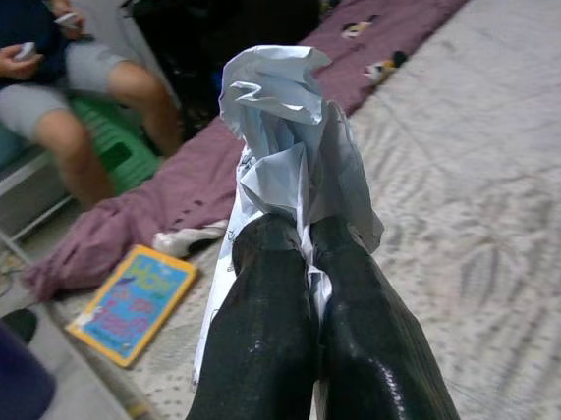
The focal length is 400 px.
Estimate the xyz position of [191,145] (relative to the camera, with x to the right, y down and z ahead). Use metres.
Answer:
(-0.231, -0.166, 1.031)

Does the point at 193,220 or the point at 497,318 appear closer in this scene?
the point at 497,318

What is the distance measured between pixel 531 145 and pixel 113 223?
2.348ft

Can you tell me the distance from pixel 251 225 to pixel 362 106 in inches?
33.16

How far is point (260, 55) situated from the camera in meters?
0.089

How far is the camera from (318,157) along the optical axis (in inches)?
3.72

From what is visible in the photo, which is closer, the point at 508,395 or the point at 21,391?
the point at 508,395

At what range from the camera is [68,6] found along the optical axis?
4.035 ft

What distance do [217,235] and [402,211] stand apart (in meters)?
0.318

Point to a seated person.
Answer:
(45, 72)

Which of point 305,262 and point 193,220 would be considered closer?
point 305,262

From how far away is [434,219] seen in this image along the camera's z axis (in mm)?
562

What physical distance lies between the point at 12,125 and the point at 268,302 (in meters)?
1.400

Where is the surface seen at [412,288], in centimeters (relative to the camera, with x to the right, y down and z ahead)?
(16.0, 9.7, 49.2)

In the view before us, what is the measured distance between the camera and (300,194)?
90 mm

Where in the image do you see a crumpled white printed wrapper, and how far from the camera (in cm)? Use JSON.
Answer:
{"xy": [286, 145], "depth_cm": 9.4}

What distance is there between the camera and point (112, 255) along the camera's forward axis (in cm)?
72.9

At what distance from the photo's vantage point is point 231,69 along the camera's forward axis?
3.57 inches

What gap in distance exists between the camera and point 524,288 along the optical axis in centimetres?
44.1
